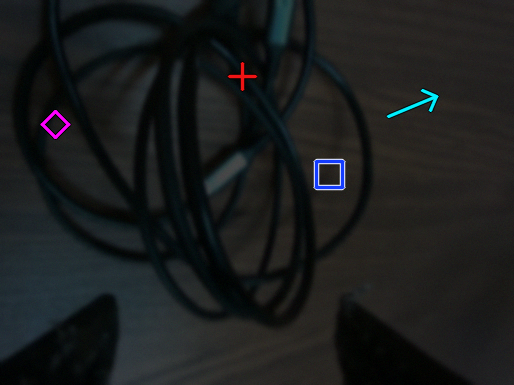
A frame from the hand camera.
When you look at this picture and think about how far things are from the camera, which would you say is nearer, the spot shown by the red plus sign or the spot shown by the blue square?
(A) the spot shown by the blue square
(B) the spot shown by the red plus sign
B
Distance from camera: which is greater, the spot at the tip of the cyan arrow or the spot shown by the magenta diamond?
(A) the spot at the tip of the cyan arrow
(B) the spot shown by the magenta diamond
A
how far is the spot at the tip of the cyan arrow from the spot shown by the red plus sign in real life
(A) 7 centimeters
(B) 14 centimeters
B
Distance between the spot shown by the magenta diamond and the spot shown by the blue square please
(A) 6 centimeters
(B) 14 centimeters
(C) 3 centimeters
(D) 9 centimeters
B
